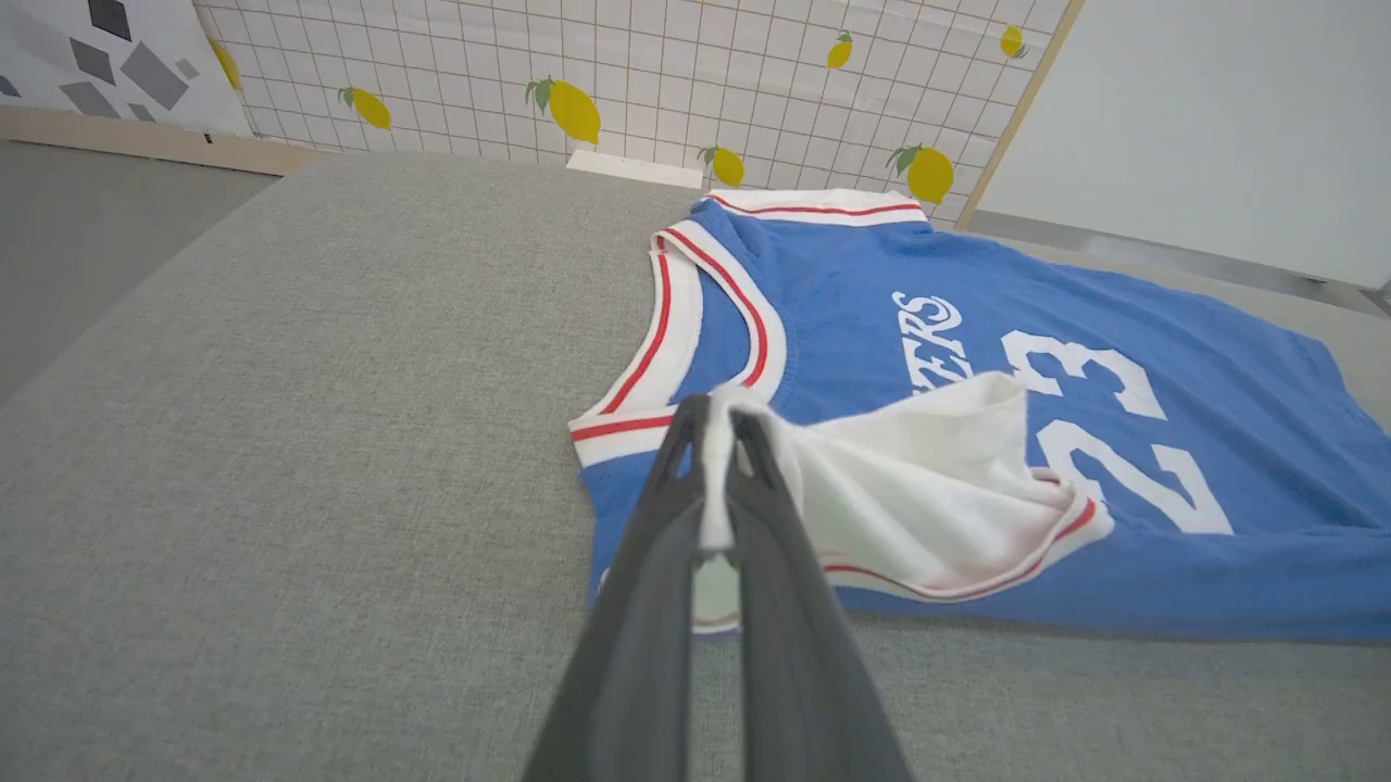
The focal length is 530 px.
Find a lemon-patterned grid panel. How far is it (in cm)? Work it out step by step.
Location: (651, 75)
Opposite edges: (245, 112), (1012, 112)
Apparent span = 1012 - 245 = 767 px
Physical span: about 129.1 cm
Depth = focal length * physical span / apparent span = 530 * 129.1 / 767 = 89.2 cm
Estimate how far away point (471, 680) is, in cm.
16.2
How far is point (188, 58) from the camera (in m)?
0.829
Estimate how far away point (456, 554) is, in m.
0.187
